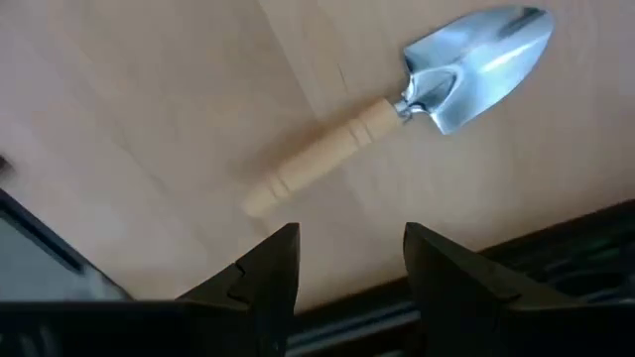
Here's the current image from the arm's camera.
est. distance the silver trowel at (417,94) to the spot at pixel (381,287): 14.3 cm.
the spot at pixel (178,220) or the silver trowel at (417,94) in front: The silver trowel at (417,94).
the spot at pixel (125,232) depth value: 20.8 cm.
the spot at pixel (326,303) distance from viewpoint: 24.5 cm.
